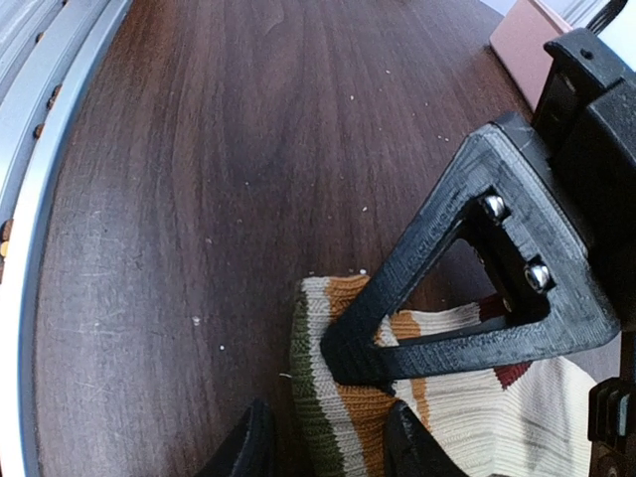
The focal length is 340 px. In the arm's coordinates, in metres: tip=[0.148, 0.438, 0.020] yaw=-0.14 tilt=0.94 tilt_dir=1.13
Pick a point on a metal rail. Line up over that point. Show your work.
Metal rail: pixel (78, 50)
Going straight down, the gripper lands at: (328, 416)
Offset right in the picture ≈ -0.130 m
Offset up in the picture ≈ 0.147 m
Picture right, in the arm's axes = (cos(yaw), sin(yaw)) = (cos(-0.14), sin(-0.14)) = (0.990, -0.140)
Picture up, in the arm's axes = (-sin(yaw), cos(yaw)) = (0.140, 0.990)
Move = offset right × picture right + offset up × picture up = -0.130 × (0.990, -0.140) + 0.147 × (0.140, 0.990) = (-0.108, 0.164) m
Target = tip + move = (0.148, 0.438) + (-0.108, 0.164) = (0.040, 0.602) m
Length of the move = √((-0.108)² + 0.164²) = 0.196 m
Lined up already (within 0.02 m)? 0.196 ≥ 0.02, so no
